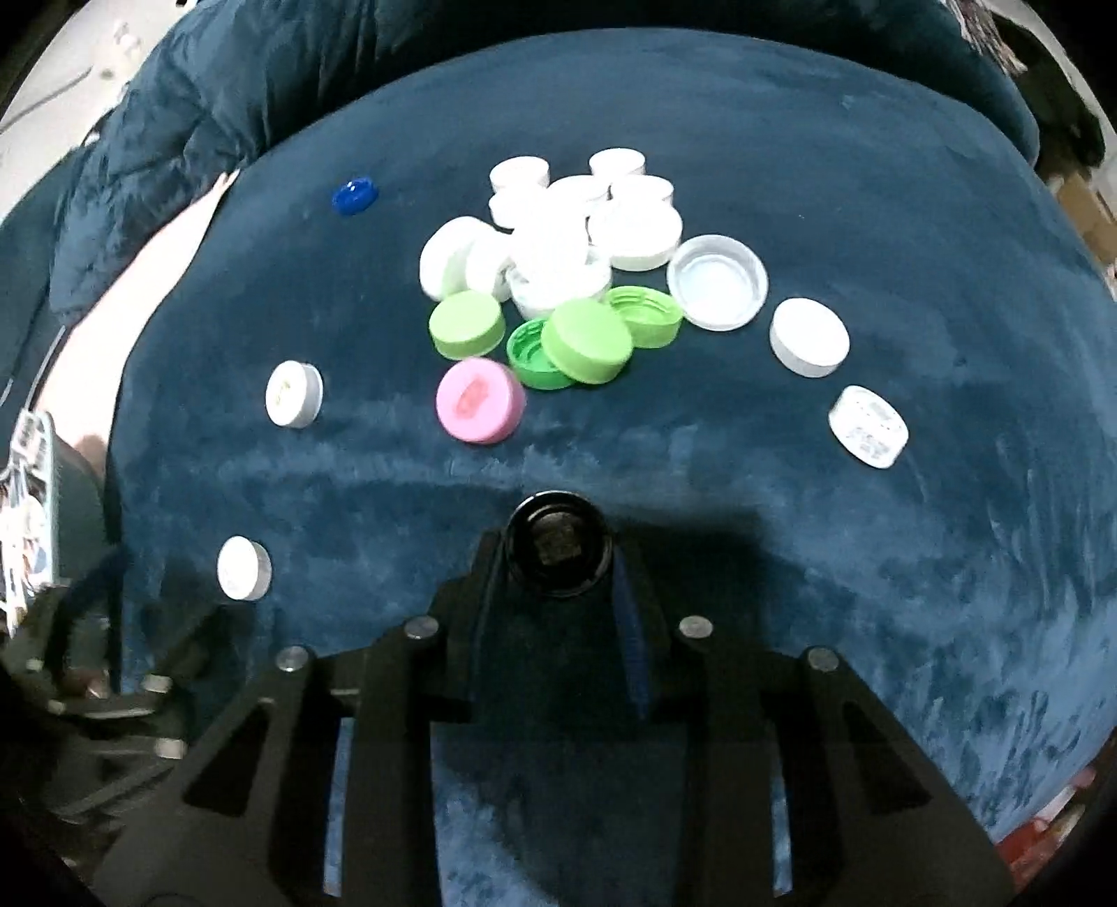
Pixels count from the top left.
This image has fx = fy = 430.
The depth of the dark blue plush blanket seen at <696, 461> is 0.14 meters.
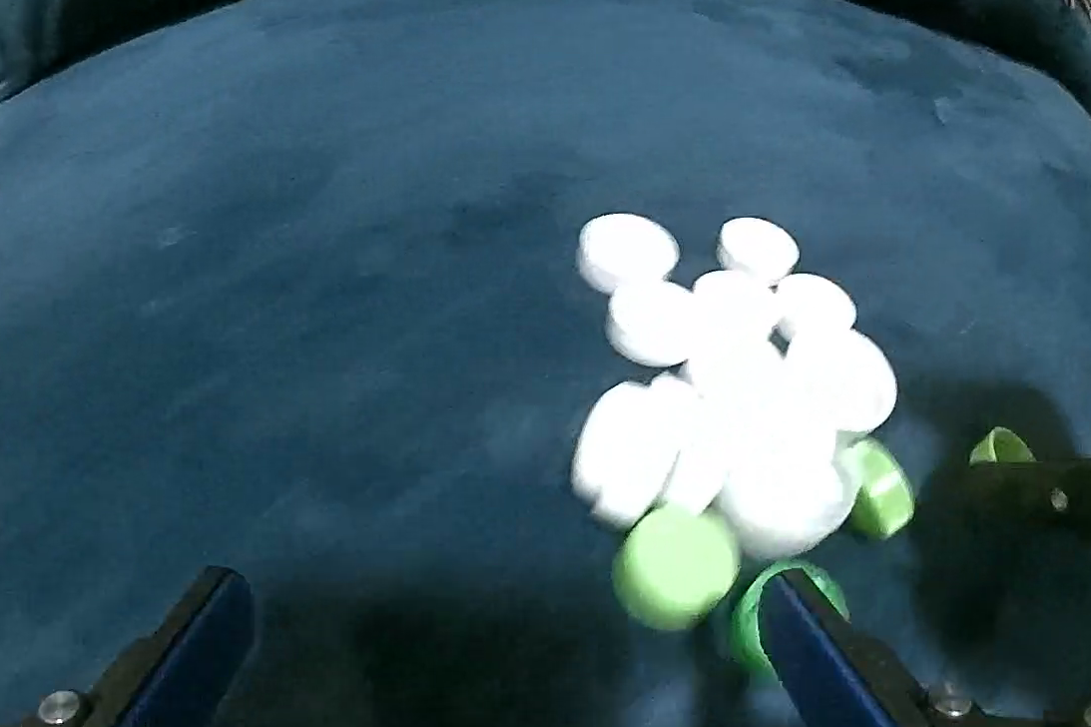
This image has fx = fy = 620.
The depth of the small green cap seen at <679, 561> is 0.14 meters.
